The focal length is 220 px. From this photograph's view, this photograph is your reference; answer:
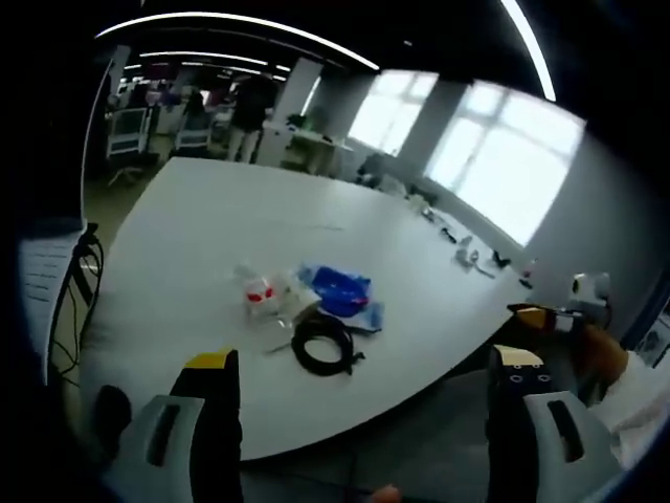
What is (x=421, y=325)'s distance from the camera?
540 mm

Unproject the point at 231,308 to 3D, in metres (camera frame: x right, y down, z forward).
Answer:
(-0.229, 0.092, 0.353)

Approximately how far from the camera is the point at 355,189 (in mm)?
1357

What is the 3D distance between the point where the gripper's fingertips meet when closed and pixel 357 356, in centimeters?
28.2

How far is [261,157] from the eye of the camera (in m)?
2.77

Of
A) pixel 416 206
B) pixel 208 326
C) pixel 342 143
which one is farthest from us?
pixel 342 143

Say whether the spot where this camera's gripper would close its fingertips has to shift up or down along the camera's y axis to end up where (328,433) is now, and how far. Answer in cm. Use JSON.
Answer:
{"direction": "down", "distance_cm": 20.4}

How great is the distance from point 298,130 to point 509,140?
3088 mm

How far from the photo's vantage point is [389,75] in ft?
10.91

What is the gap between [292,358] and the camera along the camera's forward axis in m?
0.33

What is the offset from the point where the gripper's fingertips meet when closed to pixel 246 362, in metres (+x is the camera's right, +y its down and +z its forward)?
(-0.170, 0.111, 0.165)

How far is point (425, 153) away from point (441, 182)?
55.5 cm

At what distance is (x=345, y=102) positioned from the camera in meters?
4.33

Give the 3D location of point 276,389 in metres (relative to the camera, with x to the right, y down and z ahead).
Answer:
(-0.121, 0.197, 0.277)

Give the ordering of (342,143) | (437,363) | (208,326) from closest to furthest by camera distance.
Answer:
(208,326) < (437,363) < (342,143)

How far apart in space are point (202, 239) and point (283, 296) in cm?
28.9

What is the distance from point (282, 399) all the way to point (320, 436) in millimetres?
79

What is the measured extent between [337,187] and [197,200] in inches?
32.23

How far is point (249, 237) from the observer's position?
540mm

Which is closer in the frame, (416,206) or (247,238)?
(247,238)

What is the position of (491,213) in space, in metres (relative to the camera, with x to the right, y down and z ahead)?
(1.597, -0.534, 2.261)

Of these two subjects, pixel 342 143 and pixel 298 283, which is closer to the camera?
pixel 298 283

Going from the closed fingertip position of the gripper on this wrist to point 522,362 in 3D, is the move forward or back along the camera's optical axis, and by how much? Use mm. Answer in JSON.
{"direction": "back", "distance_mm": 47}

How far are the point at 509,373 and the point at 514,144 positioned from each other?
2.95 metres

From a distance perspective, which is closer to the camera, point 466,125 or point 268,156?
point 466,125

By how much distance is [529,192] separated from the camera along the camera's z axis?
73.57 inches

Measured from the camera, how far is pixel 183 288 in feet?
1.07
